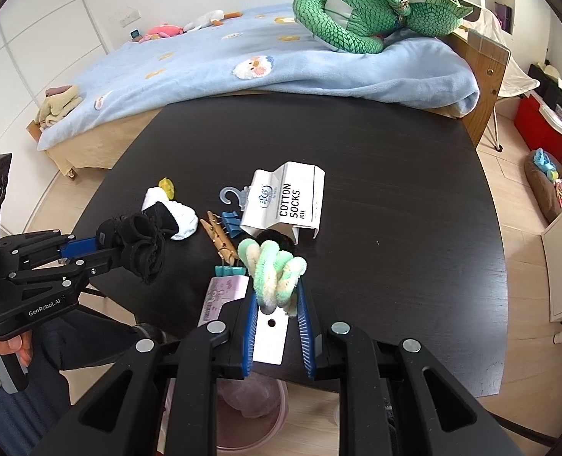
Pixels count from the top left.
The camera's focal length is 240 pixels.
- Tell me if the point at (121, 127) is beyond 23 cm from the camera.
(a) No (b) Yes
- (b) Yes
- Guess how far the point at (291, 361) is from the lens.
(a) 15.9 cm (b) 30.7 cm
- (a) 15.9 cm
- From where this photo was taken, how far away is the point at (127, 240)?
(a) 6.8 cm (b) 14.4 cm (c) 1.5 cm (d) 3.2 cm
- (b) 14.4 cm
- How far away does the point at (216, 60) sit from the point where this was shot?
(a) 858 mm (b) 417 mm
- (b) 417 mm
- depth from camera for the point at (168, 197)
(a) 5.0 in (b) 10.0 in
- (b) 10.0 in
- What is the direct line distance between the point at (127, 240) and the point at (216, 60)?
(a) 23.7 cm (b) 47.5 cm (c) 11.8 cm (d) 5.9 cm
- (b) 47.5 cm
